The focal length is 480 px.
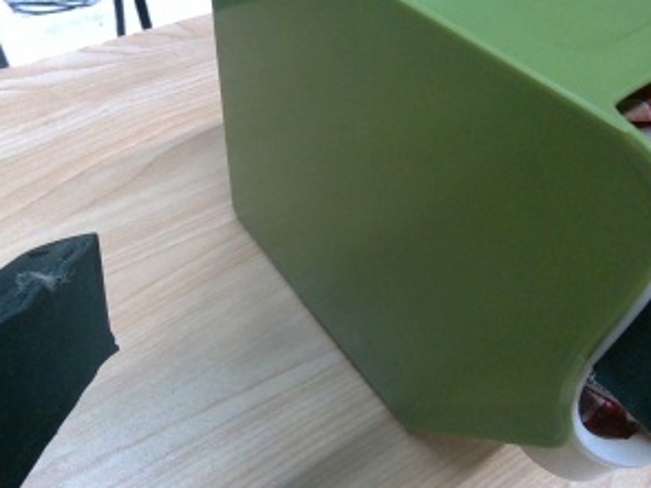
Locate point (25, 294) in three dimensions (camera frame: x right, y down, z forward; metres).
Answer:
(-0.044, 0.007, 0.067)

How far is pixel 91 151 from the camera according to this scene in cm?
24.0

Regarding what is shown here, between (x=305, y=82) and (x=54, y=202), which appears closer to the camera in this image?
(x=305, y=82)

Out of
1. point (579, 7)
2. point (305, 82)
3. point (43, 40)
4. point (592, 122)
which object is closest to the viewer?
point (592, 122)

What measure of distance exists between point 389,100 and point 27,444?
0.087 m

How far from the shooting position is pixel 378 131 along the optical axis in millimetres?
106

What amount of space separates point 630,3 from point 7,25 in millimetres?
1768

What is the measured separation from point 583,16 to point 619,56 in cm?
1.6

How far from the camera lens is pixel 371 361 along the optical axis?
0.161m

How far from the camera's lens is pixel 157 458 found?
153 millimetres

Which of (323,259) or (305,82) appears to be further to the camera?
(323,259)

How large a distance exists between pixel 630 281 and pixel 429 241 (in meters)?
0.042

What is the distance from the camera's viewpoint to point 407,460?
160mm

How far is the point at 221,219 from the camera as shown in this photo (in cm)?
21.8

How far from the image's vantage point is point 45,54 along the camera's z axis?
1319 mm

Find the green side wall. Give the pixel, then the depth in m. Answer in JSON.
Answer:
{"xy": [424, 226], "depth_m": 0.107}

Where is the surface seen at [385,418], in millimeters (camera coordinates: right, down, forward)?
(20, 60, 167)

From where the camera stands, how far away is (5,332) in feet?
0.199
